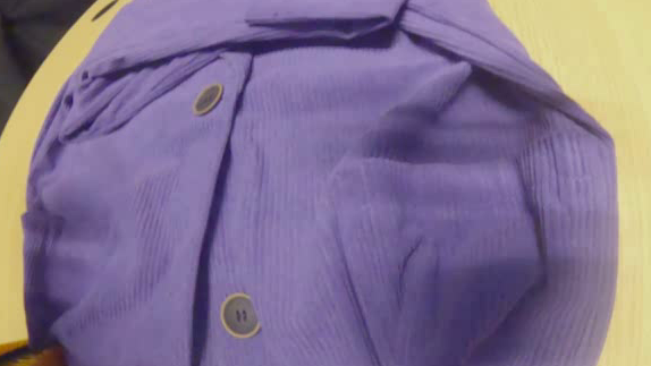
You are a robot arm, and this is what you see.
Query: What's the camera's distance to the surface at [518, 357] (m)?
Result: 0.101 m
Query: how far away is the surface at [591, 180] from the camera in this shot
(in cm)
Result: 11.1 cm
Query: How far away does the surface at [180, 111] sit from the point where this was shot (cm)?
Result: 20.2 cm
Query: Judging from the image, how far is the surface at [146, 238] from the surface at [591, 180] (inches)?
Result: 8.3 in
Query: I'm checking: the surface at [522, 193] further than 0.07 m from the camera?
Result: yes
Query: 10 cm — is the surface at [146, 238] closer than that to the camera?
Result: no
